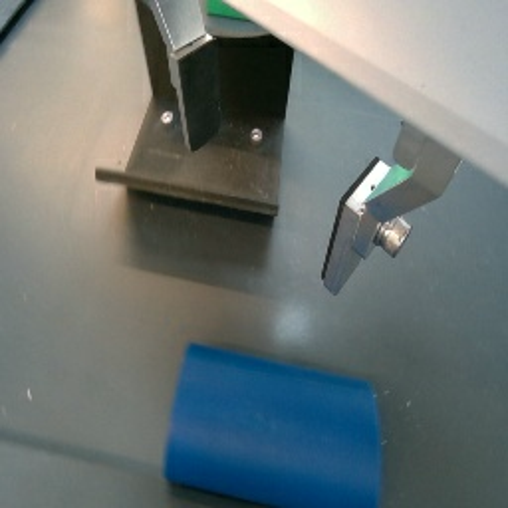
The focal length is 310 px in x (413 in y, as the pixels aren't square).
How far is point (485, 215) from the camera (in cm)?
24.6
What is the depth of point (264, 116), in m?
0.270
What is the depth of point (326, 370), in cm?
19.3
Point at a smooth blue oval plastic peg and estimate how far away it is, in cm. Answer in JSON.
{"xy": [247, 427], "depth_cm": 14.5}
